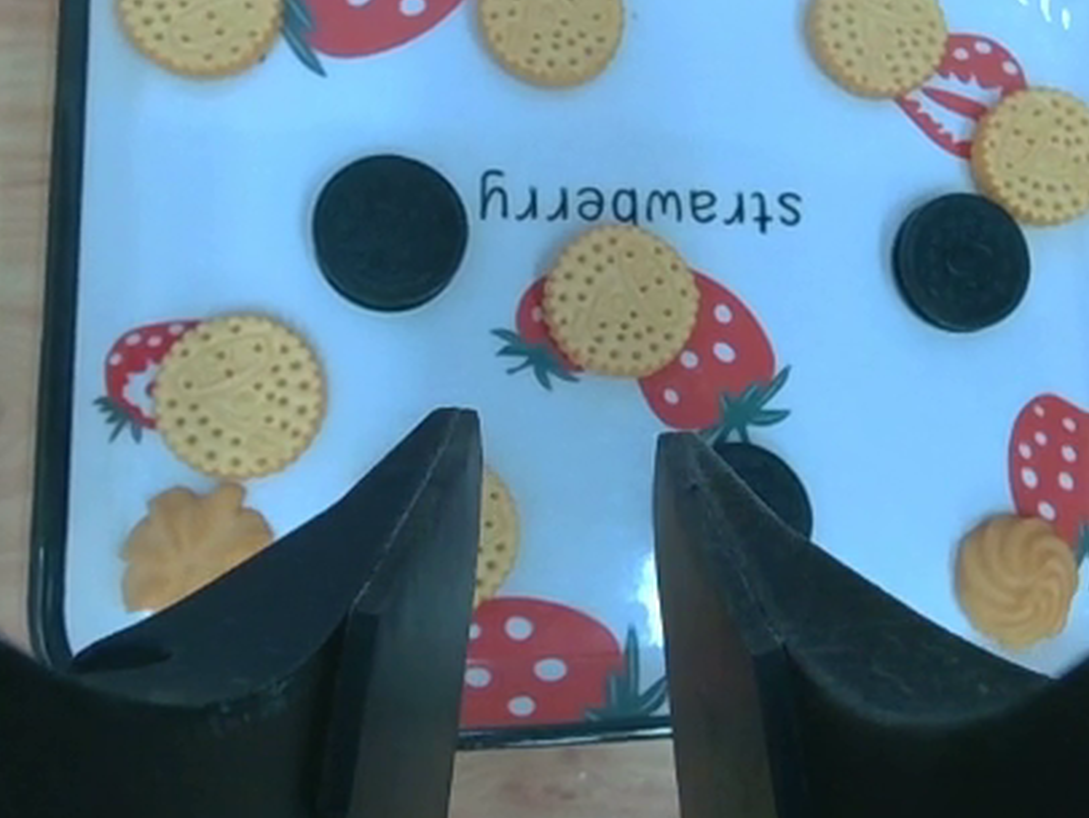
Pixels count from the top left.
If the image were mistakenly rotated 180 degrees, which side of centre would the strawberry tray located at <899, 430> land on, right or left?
left
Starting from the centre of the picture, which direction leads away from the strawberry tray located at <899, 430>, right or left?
left
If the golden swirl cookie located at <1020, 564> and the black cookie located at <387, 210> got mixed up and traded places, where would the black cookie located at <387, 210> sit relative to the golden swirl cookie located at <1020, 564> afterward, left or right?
right
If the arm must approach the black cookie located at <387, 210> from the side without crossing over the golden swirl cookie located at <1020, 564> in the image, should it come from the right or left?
left
